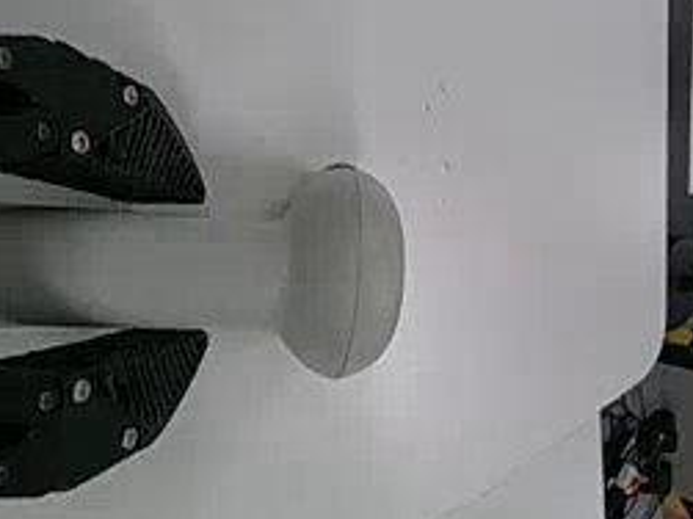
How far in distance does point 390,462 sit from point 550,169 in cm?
17.8

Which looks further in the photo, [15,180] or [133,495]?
[133,495]

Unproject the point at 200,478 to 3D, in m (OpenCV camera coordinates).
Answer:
(-0.054, 0.082, 0.226)

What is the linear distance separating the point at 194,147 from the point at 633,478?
2077 millimetres

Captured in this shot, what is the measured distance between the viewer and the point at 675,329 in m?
2.023

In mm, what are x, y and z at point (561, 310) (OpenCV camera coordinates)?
(129, 31, 348)

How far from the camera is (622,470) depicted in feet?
6.109

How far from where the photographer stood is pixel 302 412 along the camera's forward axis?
250mm

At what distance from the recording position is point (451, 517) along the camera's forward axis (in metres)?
0.359

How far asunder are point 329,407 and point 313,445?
0.017m

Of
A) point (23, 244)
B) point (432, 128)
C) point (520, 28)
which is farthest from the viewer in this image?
point (520, 28)

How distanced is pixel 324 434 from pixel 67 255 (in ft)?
0.458

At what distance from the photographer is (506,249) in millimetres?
312

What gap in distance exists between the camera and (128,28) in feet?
0.636

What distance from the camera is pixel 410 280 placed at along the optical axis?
0.274m

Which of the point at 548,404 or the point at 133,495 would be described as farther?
the point at 548,404

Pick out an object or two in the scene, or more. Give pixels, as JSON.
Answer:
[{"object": "scanner", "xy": [346, 271]}]

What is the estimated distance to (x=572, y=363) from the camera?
363mm
